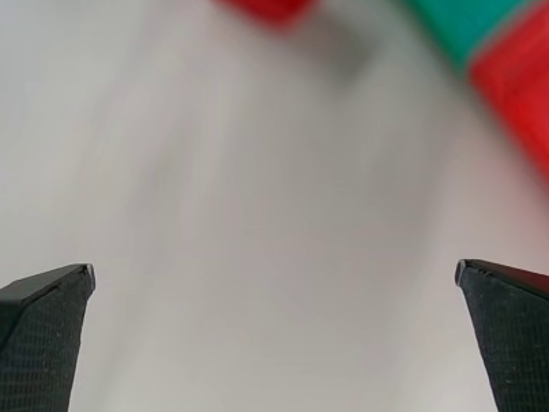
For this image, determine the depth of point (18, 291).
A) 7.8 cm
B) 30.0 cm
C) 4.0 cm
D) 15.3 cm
A) 7.8 cm
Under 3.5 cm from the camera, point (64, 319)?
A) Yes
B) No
B) No
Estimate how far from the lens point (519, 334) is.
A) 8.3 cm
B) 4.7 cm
A) 8.3 cm
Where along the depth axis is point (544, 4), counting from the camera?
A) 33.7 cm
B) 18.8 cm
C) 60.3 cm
B) 18.8 cm
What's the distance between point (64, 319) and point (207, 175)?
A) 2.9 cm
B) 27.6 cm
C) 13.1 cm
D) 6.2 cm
C) 13.1 cm
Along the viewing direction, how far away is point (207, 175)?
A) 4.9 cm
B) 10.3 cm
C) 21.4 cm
C) 21.4 cm
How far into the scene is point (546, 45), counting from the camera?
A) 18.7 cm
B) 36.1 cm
A) 18.7 cm
